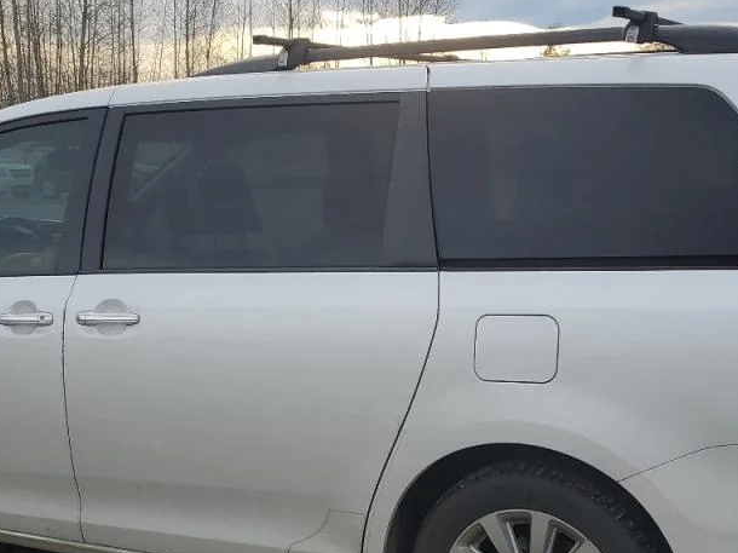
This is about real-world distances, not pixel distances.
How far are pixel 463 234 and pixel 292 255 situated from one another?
0.54 m

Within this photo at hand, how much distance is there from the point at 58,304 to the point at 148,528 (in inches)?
30.6

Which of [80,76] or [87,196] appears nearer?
[87,196]

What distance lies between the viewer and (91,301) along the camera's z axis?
11.8 feet

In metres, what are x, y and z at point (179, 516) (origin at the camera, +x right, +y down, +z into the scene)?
(-0.60, 0.75, 3.52)

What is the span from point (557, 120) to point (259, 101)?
38.3 inches

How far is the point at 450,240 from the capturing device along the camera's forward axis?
3159mm

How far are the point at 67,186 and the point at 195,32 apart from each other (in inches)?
1616

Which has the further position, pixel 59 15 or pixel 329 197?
pixel 59 15

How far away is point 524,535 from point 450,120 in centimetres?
119

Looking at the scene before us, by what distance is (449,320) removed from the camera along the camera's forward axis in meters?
3.04

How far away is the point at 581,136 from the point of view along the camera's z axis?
3.10 metres

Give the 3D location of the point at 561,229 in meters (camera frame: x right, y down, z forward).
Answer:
(0.51, -0.12, 3.05)

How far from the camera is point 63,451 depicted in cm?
366

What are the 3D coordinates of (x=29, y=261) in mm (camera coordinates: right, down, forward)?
(-1141, -47, 3823)

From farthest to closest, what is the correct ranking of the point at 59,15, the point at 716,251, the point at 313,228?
1. the point at 59,15
2. the point at 313,228
3. the point at 716,251

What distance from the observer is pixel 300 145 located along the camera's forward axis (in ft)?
11.4

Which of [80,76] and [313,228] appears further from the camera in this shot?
[80,76]

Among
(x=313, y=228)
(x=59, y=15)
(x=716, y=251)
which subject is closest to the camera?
(x=716, y=251)

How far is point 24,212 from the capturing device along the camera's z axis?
3.96m

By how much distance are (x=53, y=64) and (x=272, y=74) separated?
137ft

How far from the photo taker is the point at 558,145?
3.13m

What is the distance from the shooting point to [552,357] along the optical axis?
115 inches
